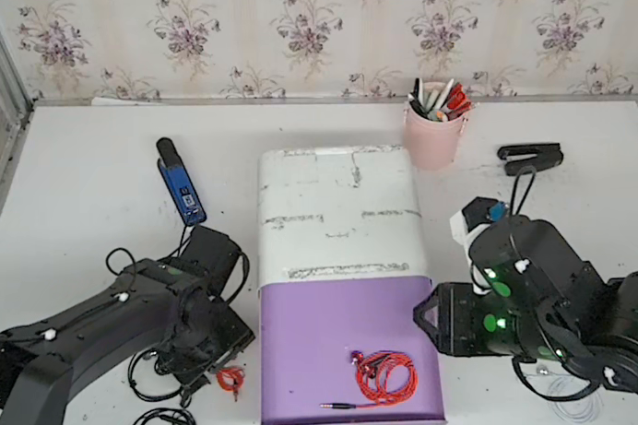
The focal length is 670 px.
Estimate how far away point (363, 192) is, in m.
0.819
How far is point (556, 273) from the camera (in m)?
0.504
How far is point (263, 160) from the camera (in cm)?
86.0
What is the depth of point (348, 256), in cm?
77.5
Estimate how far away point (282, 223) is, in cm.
78.7
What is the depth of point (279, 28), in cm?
116.1
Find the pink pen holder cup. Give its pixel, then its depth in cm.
(437, 115), 104.4 cm
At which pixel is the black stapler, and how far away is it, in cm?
(541, 155), 113.0 cm
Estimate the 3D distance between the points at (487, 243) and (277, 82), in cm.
76.3
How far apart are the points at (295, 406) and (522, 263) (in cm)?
36.2
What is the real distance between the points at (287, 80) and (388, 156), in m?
0.434
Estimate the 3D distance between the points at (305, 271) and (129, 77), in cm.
64.8
